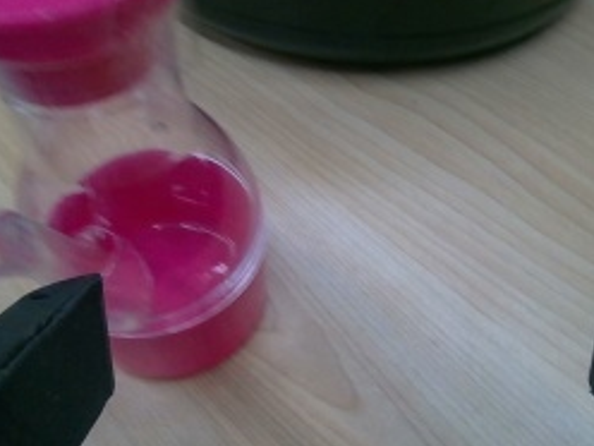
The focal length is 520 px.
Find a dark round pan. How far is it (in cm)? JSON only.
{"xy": [382, 5], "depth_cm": 20.7}
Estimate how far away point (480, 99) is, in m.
0.236
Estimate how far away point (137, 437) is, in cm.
15.6
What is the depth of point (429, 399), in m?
0.163
